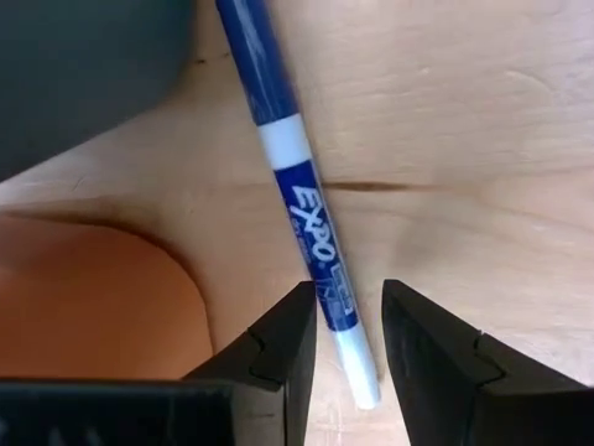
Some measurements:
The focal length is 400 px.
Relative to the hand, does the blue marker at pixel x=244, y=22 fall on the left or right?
left
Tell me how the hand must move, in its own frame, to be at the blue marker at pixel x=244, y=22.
left: 2.3 cm, up: 6.8 cm, forward: 0.6 cm
